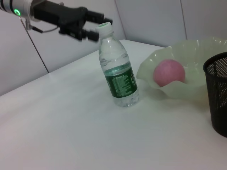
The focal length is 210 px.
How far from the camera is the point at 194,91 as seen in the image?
0.36 m

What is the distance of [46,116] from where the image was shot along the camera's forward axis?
537 millimetres

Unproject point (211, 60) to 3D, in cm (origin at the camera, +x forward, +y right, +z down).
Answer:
(31.5, 13.8, -3.6)

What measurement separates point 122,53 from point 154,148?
0.622 ft

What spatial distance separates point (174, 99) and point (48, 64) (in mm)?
599

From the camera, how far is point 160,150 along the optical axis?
0.33 metres

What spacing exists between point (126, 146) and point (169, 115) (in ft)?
0.33

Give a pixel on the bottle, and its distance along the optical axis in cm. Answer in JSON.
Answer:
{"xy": [119, 74], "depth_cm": 42.6}

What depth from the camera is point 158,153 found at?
12.90 inches

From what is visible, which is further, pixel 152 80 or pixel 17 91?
pixel 17 91

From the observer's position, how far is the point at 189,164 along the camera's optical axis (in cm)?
29.5

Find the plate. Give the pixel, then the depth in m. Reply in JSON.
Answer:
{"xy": [198, 53], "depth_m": 0.520}

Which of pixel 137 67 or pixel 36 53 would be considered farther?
pixel 36 53

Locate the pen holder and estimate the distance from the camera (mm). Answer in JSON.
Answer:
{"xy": [218, 96], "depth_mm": 289}

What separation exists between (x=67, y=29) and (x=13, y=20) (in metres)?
0.45

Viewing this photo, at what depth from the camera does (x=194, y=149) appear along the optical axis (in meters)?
0.31

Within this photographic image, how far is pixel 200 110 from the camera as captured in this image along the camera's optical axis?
1.257 ft

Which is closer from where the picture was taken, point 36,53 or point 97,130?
point 97,130

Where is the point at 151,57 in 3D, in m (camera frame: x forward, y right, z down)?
(0.532, 0.087, -0.070)

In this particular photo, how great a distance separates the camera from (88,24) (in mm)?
893
